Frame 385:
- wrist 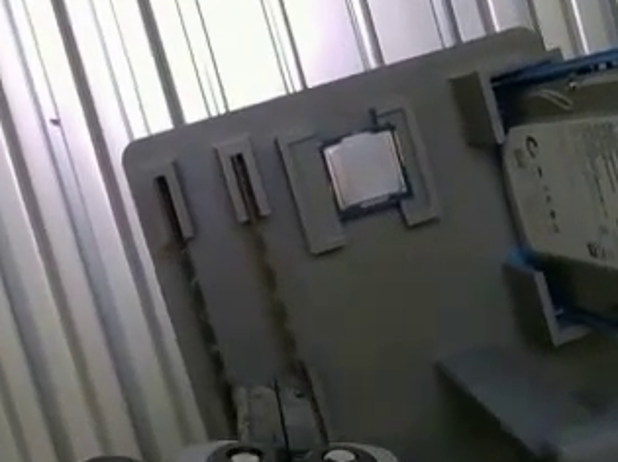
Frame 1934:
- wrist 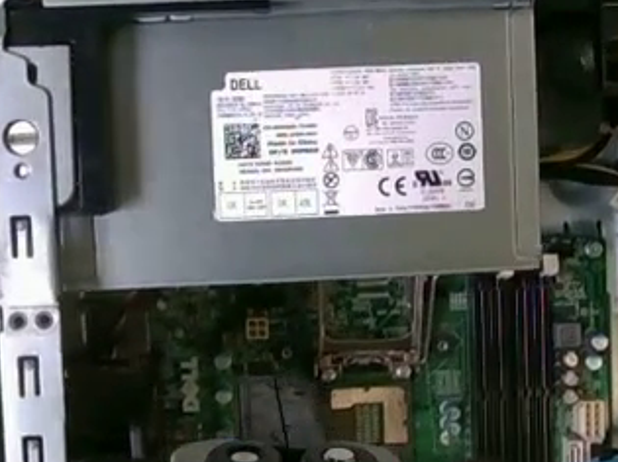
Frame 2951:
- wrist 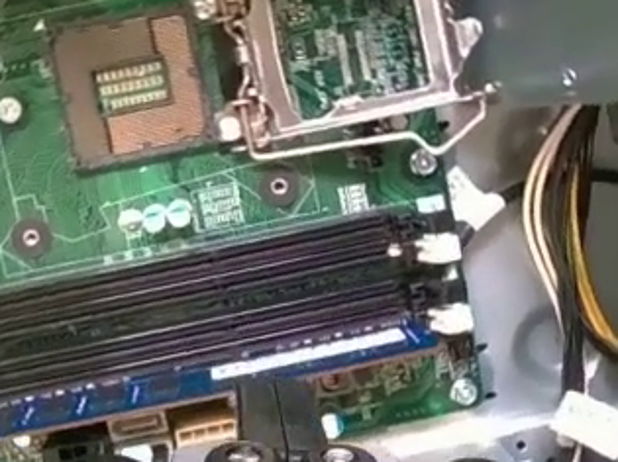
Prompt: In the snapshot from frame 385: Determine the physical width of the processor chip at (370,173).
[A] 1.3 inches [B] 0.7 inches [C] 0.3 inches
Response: [A]

